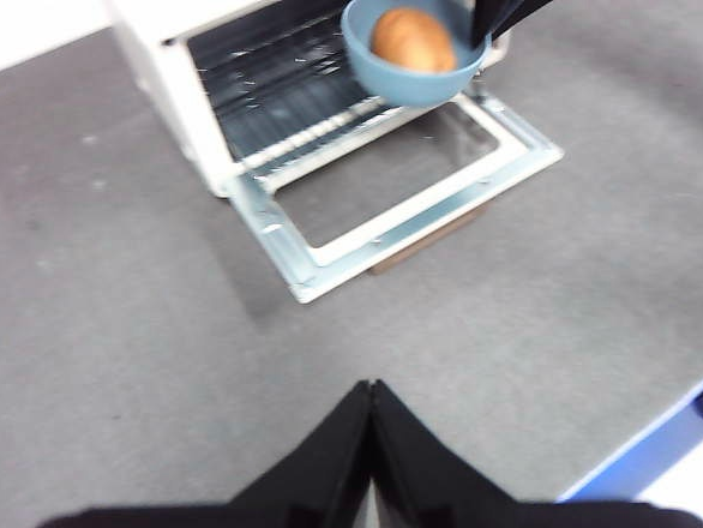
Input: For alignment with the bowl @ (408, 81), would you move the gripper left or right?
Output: Pretty sure it's right.
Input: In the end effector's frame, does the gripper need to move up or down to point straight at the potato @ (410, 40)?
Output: The gripper should go up.
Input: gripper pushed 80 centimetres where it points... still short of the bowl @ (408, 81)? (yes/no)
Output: no
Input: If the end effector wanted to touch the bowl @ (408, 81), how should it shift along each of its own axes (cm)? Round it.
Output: Go 3 centimetres right, 7 centimetres up and 35 centimetres forward.
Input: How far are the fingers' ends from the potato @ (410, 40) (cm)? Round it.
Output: I estimate 39 centimetres.
